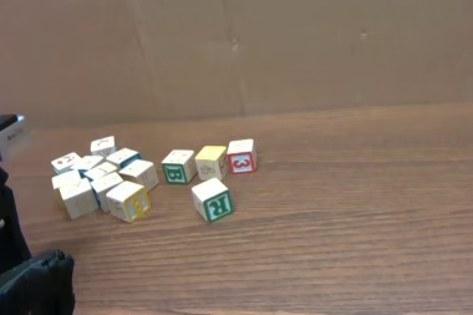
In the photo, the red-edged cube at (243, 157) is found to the left of the gripper.
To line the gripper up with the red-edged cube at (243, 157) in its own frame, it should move 5.4cm left and 16.6cm down.
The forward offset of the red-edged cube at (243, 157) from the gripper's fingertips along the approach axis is 35.2cm.
